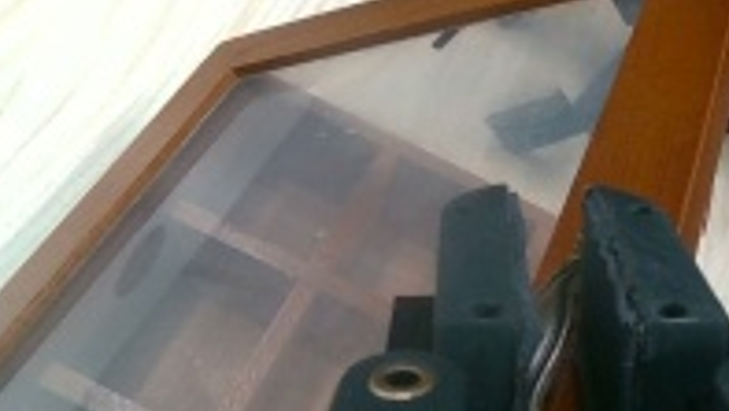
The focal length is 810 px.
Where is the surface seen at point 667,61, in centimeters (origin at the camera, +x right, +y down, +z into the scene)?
(6.8, -3.2, 17.3)

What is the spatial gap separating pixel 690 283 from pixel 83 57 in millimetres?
334

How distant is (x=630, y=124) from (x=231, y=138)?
166 mm

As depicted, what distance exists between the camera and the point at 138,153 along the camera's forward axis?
0.298m

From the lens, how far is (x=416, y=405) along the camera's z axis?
6.9 cm

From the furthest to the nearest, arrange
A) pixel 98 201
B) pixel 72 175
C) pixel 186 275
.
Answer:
1. pixel 72 175
2. pixel 98 201
3. pixel 186 275

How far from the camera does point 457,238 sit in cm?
9.5

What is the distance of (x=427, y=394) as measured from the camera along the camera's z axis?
70 mm

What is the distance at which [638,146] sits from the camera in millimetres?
158

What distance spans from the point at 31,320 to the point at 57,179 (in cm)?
8.8

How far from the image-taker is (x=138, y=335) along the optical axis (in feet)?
0.815

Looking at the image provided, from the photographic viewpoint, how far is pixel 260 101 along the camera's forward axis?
30.3cm

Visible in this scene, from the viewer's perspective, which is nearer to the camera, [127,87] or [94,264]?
[94,264]

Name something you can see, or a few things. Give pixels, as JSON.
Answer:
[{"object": "small metal clasp", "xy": [542, 357]}]

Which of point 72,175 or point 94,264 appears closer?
point 94,264

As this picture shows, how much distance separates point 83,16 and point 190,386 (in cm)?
21.5

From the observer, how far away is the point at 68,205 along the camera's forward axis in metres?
0.325

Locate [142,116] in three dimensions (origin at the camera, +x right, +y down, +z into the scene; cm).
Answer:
(-9.2, -3.8, 35.5)
